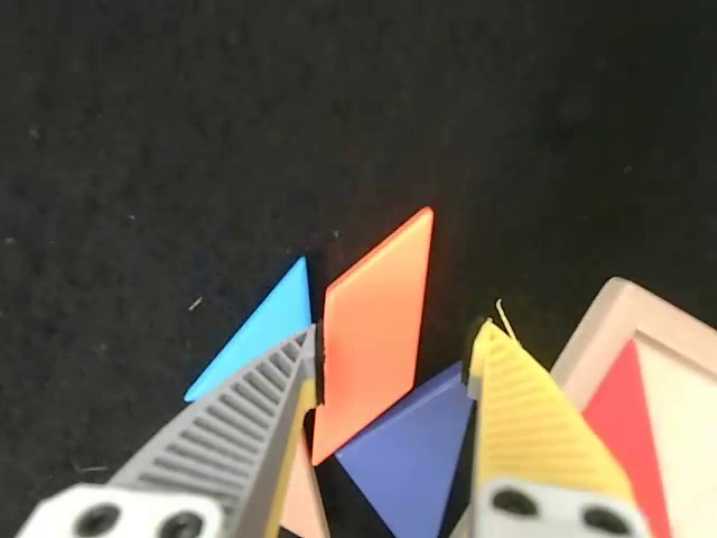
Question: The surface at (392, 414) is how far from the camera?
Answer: 137 mm

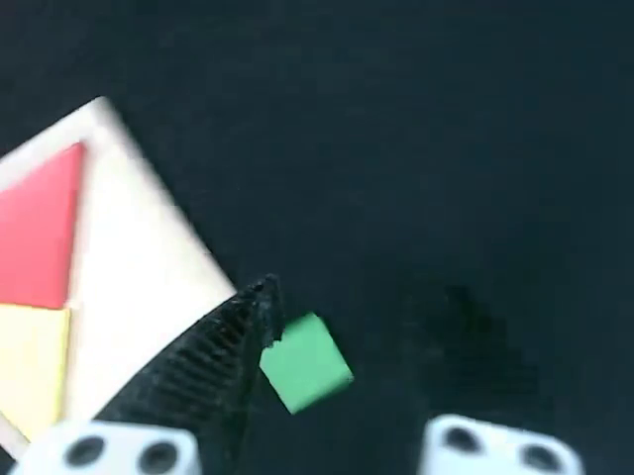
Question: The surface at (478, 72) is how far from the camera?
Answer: 225 mm

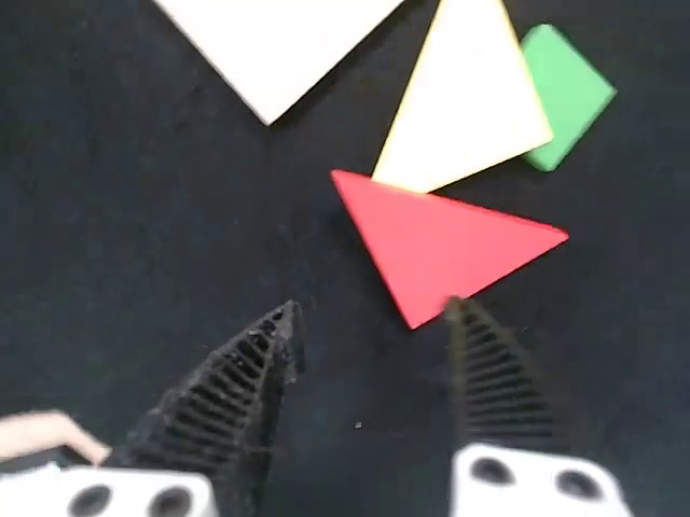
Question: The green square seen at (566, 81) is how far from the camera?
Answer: 175 mm

